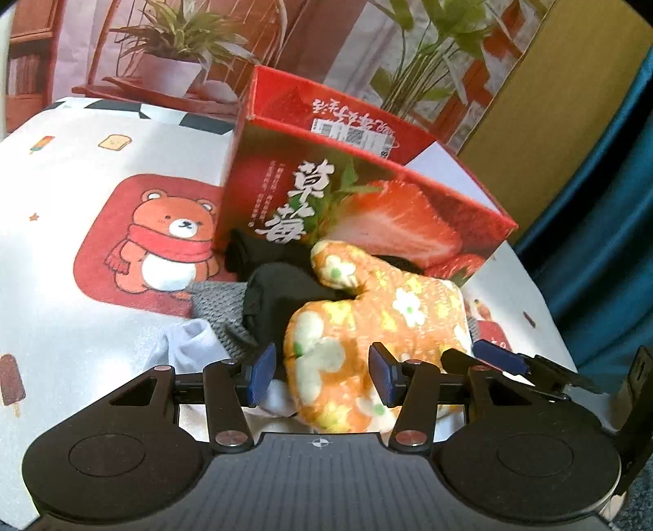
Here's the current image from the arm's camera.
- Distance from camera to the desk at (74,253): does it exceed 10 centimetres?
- yes
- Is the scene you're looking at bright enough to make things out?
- Yes, the scene is well lit and things are easy to make out.
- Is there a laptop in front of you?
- No, there is no laptop in view.
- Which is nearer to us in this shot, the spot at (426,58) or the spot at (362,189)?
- the spot at (362,189)
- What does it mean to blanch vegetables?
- Boil briefly, then chill in ice water
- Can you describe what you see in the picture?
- A red box with strawberries printed on it lies on a bear-patterned table covering, with an orange floral cloth and some dark and pale fabric items in front of it, above a dark gripper.
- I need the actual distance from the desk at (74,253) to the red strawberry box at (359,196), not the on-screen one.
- 23.9 centimetres
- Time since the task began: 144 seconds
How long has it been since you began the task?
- 144 seconds
